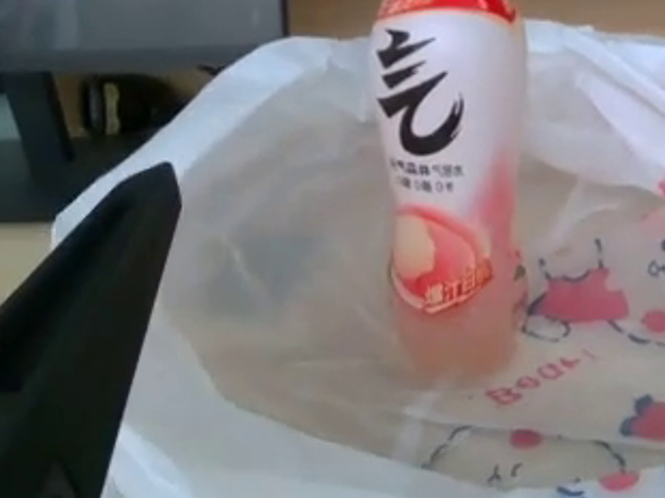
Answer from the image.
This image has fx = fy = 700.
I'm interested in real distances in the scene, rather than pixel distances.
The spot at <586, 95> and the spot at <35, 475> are 12.9 inches apart.
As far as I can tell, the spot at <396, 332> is 13.3 inches from the camera.
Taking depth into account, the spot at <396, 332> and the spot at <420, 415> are 1.7 inches apart.
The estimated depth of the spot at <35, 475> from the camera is 3.0 inches.
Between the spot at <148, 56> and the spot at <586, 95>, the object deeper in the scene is the spot at <148, 56>.
